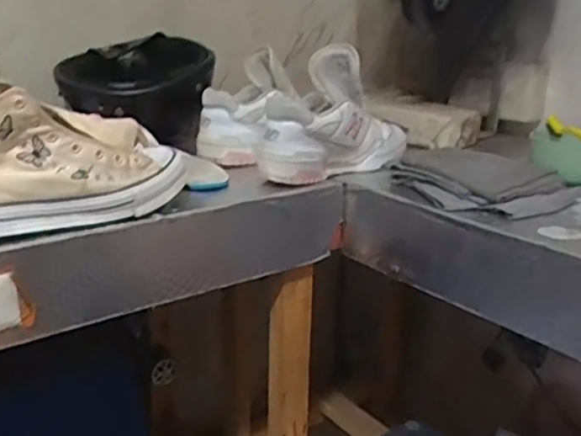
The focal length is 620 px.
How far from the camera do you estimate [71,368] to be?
3.516 feet

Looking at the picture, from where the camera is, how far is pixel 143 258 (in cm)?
114.2

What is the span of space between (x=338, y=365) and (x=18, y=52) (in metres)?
0.918

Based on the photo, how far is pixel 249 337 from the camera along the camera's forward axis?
119.6 cm

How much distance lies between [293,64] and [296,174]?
725mm

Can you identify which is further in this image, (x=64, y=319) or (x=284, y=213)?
(x=64, y=319)

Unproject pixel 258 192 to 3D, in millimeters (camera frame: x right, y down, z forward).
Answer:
(-40, -32, 777)

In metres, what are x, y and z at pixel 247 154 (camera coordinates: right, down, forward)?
(-0.063, -0.093, 0.905)

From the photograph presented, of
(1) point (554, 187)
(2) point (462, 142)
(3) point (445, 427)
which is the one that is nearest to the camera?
(1) point (554, 187)

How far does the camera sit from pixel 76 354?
107.8cm

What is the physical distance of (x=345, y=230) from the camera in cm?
83.1

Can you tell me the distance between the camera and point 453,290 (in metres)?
0.691

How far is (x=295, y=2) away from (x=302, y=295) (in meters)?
0.773

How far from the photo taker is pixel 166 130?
106.8 centimetres

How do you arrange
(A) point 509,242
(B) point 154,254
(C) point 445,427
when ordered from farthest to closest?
(C) point 445,427 → (B) point 154,254 → (A) point 509,242

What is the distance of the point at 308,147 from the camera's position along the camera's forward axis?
0.790 meters

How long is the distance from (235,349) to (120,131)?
650 mm

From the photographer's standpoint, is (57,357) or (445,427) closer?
(57,357)

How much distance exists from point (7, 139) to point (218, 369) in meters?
0.770

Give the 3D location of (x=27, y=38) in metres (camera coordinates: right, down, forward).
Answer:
(-0.435, -0.297, 1.009)

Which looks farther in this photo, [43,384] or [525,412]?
[525,412]

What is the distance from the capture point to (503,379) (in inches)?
48.06

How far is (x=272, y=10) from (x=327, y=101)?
56.3 centimetres
